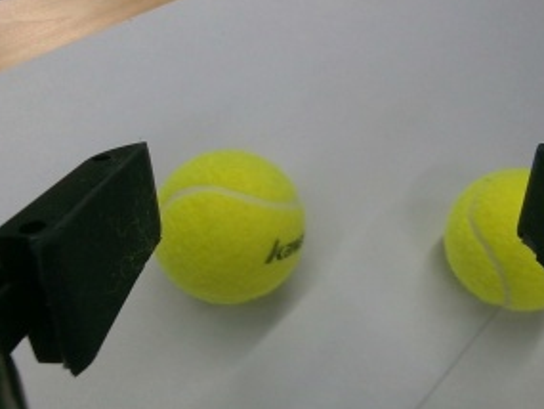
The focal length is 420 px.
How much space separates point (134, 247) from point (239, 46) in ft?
0.779

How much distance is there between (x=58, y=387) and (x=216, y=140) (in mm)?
144

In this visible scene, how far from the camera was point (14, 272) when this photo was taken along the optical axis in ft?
0.220

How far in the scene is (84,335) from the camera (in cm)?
7.3

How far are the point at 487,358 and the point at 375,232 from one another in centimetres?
8.2

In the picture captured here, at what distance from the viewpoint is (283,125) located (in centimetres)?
25.8

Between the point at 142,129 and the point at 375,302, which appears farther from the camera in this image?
the point at 142,129

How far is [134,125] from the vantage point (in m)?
0.255

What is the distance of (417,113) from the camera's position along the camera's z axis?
267 mm

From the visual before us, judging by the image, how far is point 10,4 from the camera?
34.0 cm

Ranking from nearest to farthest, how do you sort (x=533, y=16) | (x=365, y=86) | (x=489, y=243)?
(x=489, y=243) < (x=365, y=86) < (x=533, y=16)

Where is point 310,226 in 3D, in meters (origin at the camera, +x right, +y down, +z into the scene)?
(0.021, 0.012, 0.223)

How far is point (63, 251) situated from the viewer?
0.068 m

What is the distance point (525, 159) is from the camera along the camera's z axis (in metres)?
0.252

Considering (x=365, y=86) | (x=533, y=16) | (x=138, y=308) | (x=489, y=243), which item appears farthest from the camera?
(x=533, y=16)

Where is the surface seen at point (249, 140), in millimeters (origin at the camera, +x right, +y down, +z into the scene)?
(-13, -38, 251)

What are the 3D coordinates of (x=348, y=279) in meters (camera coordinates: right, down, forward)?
(0.039, 0.038, 0.208)

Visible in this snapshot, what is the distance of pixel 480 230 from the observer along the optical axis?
0.171m

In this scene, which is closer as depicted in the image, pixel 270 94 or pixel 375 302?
pixel 375 302

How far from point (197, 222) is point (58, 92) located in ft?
0.552

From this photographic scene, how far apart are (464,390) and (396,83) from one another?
0.196 m

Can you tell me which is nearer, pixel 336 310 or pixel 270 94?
pixel 336 310

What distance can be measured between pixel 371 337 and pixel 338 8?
9.92 inches
